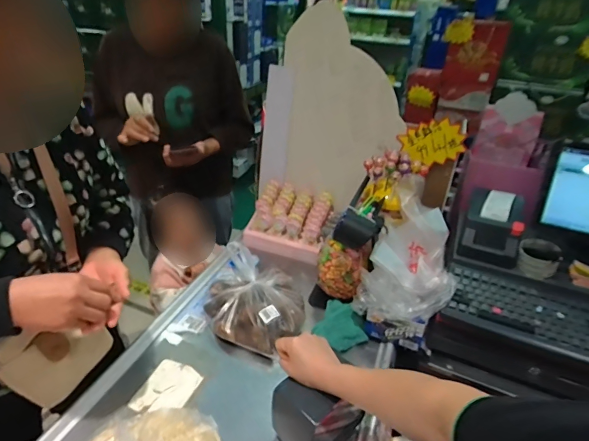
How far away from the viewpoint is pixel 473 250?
2.852 ft

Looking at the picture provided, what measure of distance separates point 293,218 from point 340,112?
1.096ft

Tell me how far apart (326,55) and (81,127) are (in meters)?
0.64

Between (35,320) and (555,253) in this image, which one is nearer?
(35,320)

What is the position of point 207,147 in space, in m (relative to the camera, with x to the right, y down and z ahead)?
(-0.272, -0.227, 1.181)

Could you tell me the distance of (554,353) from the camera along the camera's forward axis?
2.312ft

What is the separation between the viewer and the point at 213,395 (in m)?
0.72

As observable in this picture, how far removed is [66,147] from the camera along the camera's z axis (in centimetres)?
68.4

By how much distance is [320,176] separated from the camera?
115.6cm

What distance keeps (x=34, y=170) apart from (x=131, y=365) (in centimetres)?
41.7

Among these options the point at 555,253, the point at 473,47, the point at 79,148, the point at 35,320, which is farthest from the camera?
the point at 473,47

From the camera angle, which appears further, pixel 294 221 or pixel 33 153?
pixel 294 221

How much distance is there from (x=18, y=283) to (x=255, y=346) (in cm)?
45.3

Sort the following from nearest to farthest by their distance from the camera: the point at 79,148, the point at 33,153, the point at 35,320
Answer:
the point at 35,320
the point at 33,153
the point at 79,148

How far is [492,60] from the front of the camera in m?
2.40

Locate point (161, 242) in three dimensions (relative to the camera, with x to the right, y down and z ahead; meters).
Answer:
(-0.410, 0.068, 1.173)

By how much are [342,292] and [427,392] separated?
1.686ft

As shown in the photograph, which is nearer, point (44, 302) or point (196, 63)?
point (44, 302)

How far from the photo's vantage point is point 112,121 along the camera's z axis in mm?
1204

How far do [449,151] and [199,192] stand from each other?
79.4 cm

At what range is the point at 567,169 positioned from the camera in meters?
0.80

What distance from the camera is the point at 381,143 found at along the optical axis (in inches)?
42.08

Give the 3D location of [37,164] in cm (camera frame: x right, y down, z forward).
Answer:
(-42.4, -9.3, 62.7)
